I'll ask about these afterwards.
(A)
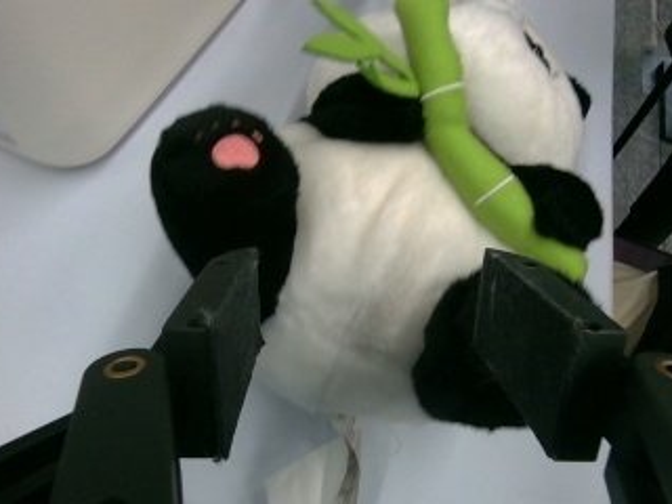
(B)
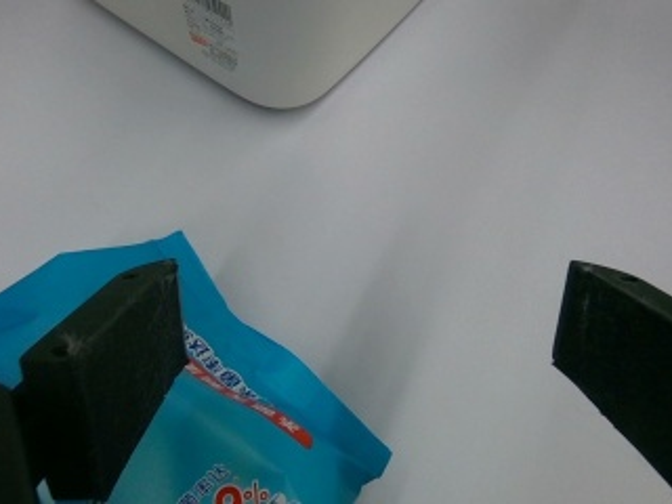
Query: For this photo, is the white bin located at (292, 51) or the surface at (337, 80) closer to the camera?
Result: white bin located at (292, 51)
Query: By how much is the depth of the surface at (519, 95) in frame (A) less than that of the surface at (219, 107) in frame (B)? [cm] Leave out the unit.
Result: 4.2
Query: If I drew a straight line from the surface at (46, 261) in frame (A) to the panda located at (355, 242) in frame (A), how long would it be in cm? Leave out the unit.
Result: 19.1
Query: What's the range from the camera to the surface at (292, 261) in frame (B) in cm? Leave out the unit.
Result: 20.1
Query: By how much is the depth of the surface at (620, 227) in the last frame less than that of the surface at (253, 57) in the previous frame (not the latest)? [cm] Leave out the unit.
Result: 8.6
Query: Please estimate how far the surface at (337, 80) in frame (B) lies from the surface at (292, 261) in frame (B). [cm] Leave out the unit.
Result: 9.5
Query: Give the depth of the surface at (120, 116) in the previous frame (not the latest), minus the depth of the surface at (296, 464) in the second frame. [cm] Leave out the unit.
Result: 15.0
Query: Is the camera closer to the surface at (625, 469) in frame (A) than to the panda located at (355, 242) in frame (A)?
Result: Yep
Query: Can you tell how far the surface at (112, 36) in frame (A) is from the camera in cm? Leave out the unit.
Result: 23.2
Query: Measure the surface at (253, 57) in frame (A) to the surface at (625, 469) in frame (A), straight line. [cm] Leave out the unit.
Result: 32.1
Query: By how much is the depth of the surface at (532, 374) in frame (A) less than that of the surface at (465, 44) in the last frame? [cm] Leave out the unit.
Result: 18.7
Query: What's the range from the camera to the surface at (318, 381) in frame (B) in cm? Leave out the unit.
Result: 15.2
